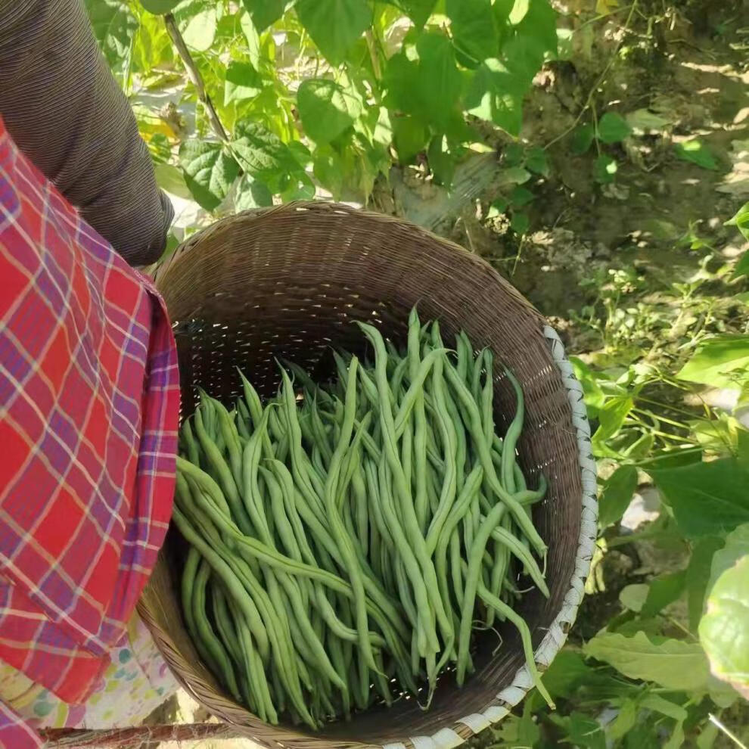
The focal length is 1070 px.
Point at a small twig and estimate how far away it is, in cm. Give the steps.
Location: (194, 75)
Endpoints: (167, 13), (225, 140)
Size in the image = √((225 − 167)² + (140 − 13)²) = 140 px
Real size ≈ 11.3 cm
Depth = focal length × real size / size in the image = 1070 × 11.3 / 140 = 86.4 cm
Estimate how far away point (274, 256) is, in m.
0.851
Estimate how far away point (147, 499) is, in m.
0.636
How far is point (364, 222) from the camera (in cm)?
83.0
